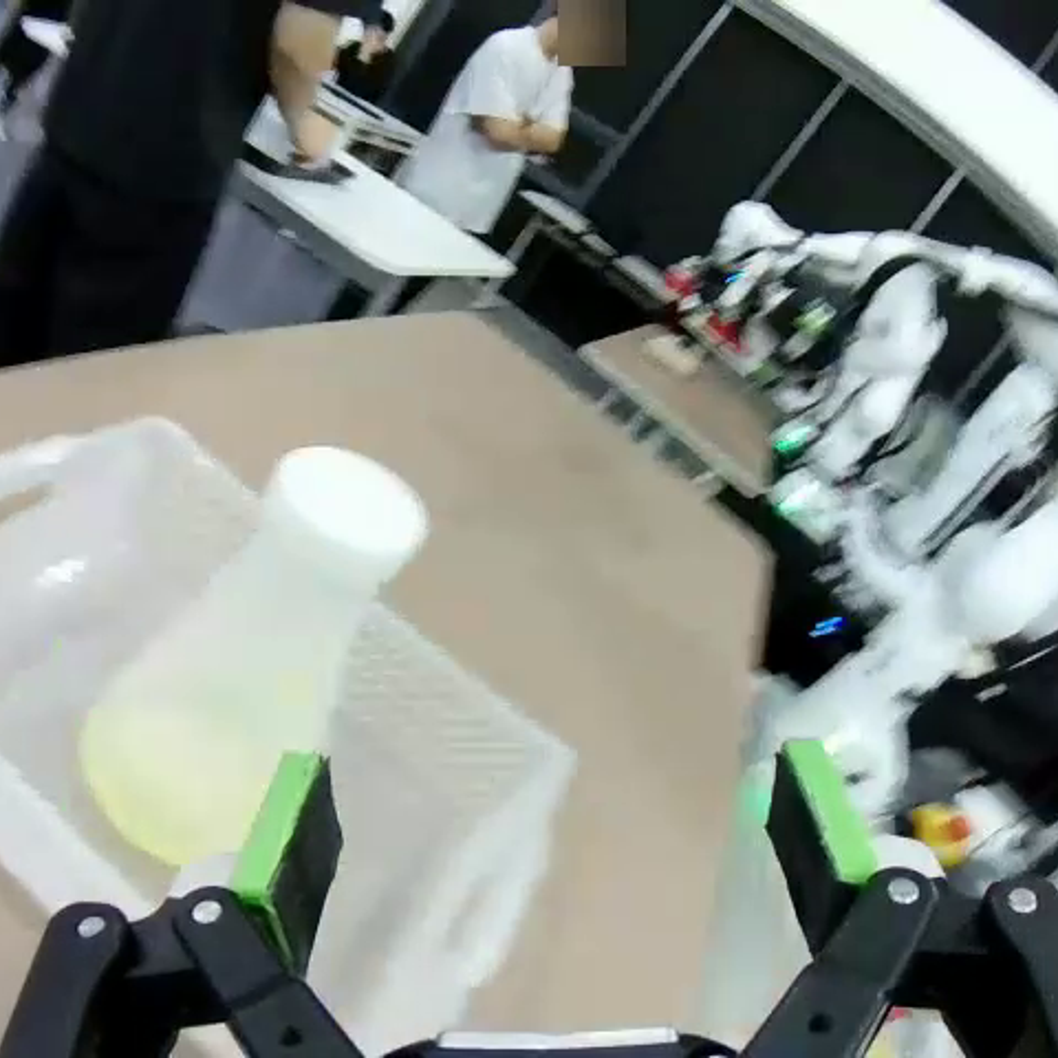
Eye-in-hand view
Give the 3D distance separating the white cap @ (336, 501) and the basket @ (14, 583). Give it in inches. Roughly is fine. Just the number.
8
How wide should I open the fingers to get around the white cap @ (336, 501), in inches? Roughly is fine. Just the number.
2
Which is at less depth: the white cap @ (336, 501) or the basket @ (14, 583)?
white cap
